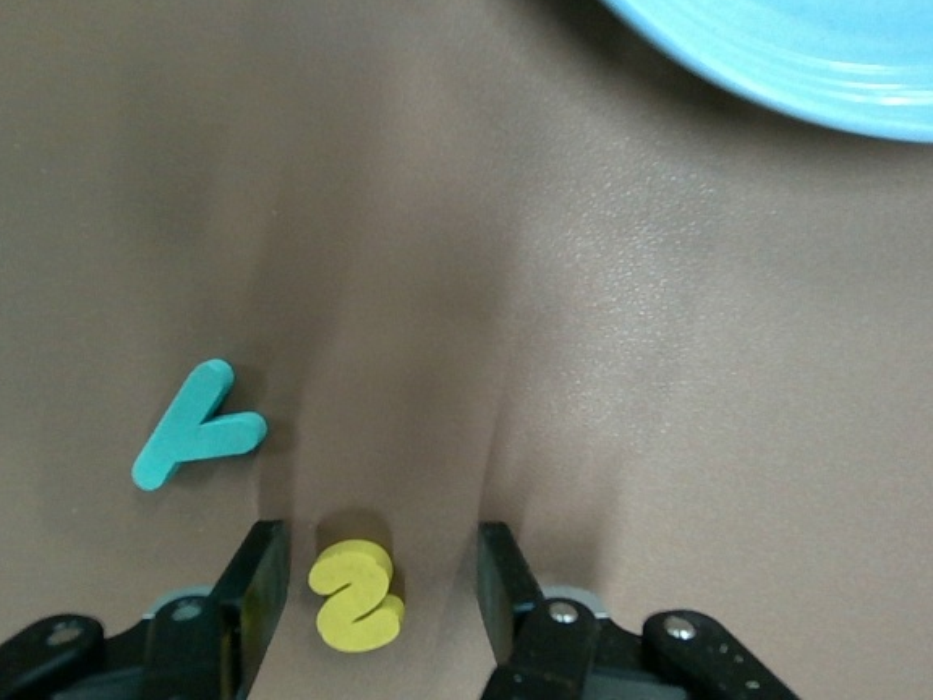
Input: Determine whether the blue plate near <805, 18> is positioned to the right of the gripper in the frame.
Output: Yes.
